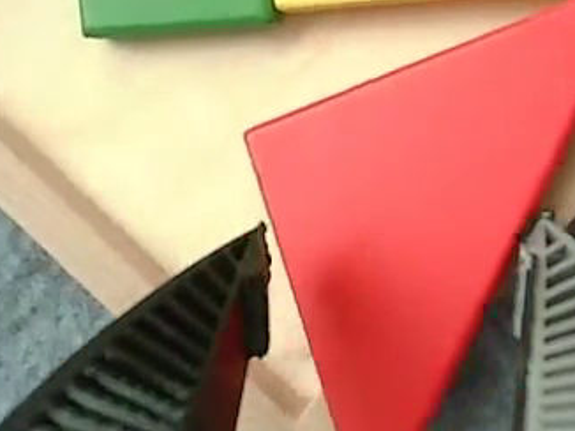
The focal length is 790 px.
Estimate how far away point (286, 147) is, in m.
0.131
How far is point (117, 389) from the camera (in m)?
0.091
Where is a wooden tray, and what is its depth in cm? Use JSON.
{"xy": [104, 143], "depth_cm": 15.1}
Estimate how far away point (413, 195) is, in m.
0.126
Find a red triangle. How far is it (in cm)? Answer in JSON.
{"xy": [403, 186], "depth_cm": 12.6}
